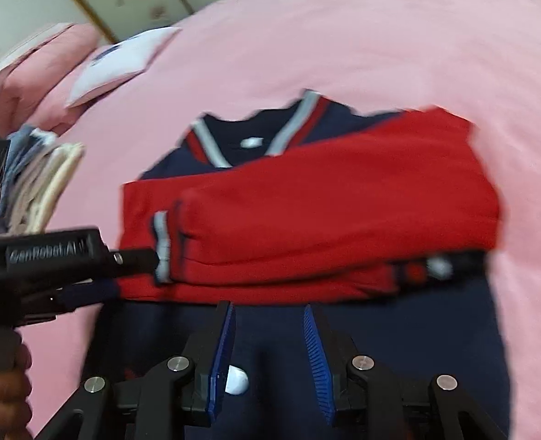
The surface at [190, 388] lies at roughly 3 in from the camera.
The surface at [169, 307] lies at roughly 7 in from the camera.
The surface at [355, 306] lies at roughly 6 in from the camera.
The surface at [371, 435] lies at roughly 2 in from the camera.
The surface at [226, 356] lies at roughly 3 in from the camera.
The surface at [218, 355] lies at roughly 3 in from the camera.
